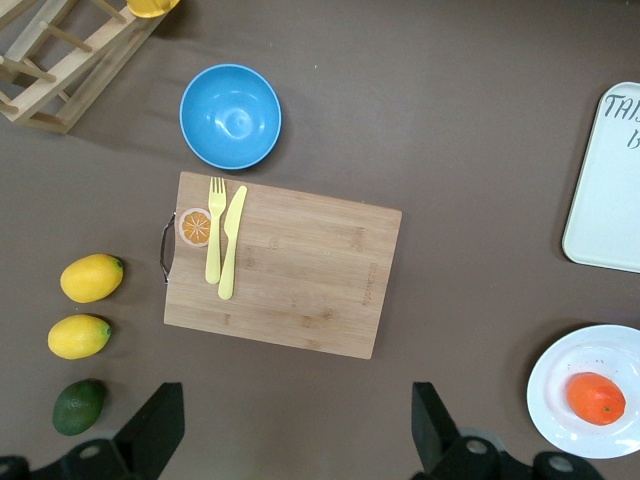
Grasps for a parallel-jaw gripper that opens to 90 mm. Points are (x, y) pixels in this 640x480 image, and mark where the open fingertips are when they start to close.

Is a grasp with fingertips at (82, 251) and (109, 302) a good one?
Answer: Yes

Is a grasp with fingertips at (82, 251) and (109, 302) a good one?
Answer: Yes

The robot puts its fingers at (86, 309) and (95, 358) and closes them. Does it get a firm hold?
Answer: Yes

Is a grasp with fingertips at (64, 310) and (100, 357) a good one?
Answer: Yes

